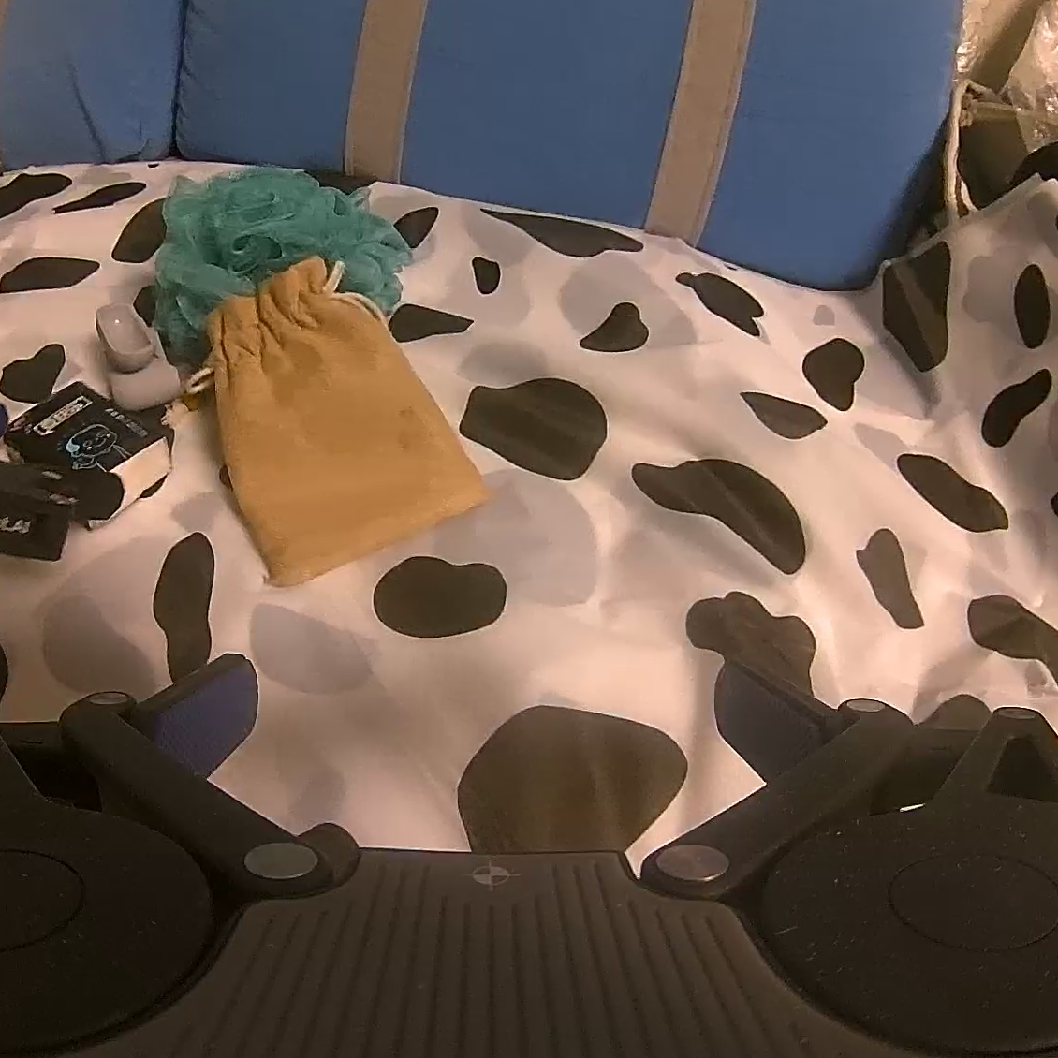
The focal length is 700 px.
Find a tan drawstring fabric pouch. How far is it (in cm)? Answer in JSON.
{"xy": [340, 453], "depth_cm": 27.7}
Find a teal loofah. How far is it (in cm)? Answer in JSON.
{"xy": [236, 229], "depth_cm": 29.4}
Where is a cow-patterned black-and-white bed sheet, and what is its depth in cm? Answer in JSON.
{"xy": [938, 487], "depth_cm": 33.0}
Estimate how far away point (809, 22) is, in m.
0.36
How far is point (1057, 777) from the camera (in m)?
0.06
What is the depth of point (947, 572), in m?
0.29
